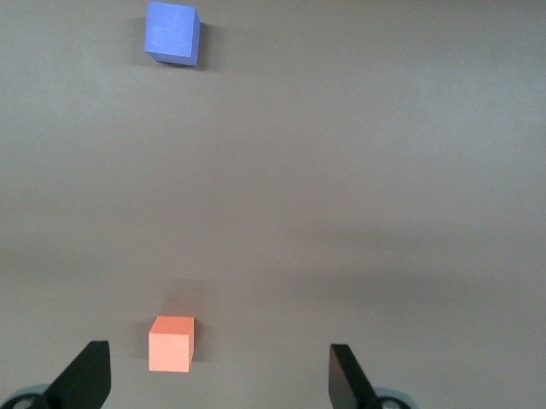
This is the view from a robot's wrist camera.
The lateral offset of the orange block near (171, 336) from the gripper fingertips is 10.0 cm to the left.
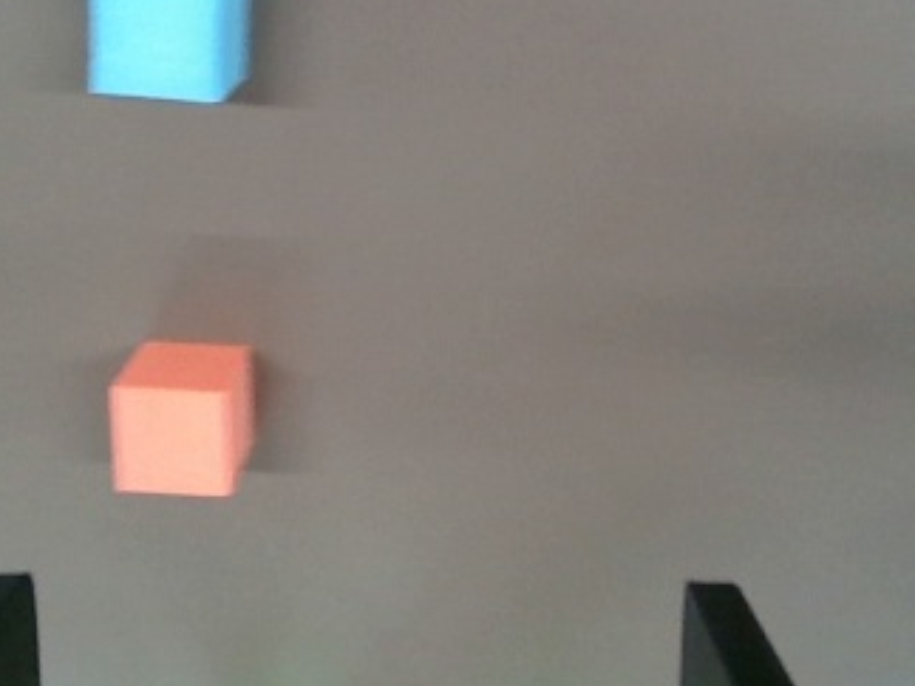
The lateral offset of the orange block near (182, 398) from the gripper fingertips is 12.2 cm to the left.
